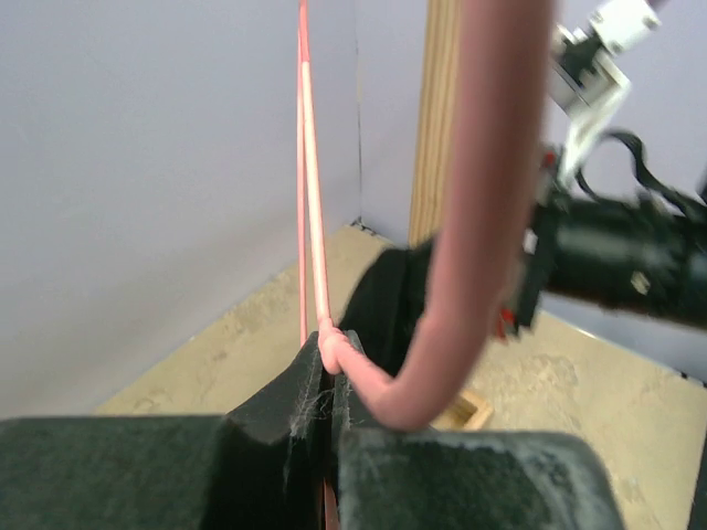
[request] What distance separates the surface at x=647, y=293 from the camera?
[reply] 20.3 cm
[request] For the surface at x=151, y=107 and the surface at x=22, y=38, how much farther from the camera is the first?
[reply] 12.0 cm
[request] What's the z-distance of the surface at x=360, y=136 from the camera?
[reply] 86.6 cm
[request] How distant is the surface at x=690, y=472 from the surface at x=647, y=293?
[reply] 50.2 cm
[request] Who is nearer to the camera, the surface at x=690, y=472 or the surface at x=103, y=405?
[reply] the surface at x=690, y=472
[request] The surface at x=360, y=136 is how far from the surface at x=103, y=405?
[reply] 64.9 cm
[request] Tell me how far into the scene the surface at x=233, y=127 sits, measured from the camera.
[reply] 62.7 cm
